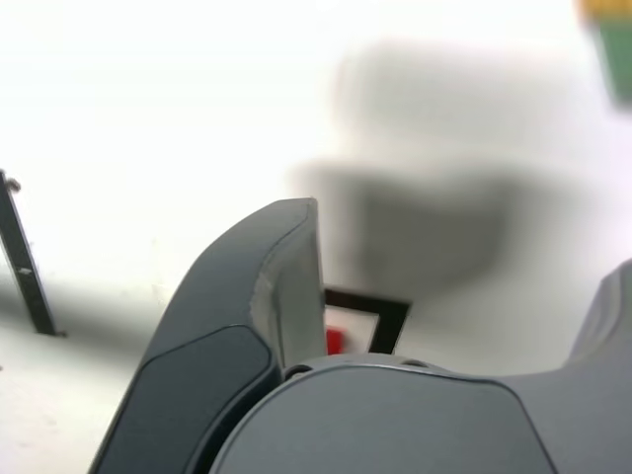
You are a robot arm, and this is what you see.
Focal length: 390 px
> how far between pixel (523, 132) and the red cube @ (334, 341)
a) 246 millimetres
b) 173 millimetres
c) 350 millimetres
b
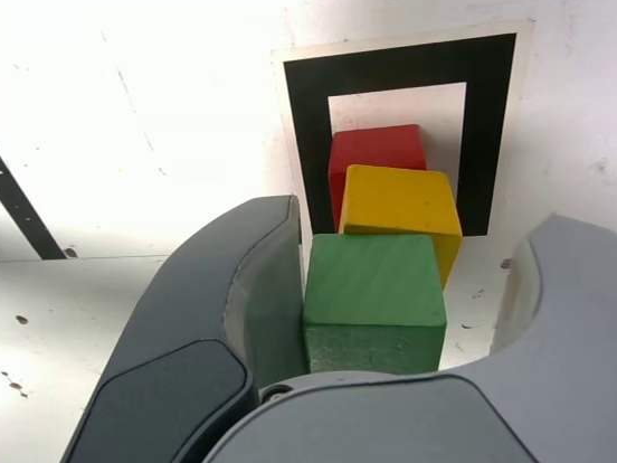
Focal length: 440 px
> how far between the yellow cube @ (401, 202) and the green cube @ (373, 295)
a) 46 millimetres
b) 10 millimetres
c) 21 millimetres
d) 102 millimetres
a
